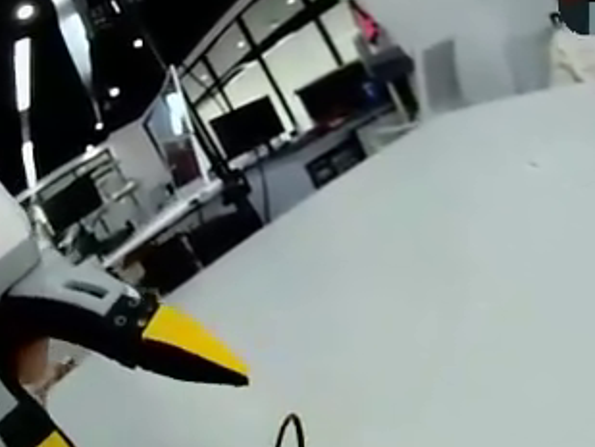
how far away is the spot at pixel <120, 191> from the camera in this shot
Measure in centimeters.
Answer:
Looks like 408.7cm.
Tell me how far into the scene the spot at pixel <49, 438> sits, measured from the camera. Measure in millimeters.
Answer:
Depth: 113mm.
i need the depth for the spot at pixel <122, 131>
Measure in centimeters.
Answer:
Close to 425.3cm.
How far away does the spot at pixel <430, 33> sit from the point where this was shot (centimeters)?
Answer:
204.7cm from the camera.
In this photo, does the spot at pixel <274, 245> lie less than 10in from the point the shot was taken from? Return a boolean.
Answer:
False
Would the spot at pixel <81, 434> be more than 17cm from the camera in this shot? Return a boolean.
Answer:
True
